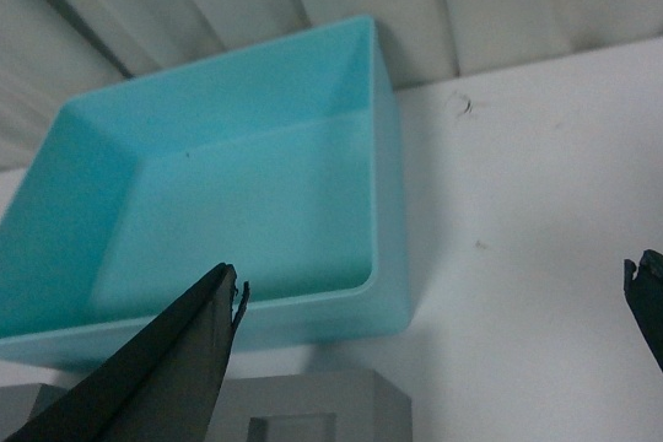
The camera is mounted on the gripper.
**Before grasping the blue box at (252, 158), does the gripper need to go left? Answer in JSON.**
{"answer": true}

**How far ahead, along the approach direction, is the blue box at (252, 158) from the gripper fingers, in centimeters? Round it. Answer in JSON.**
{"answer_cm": 35}

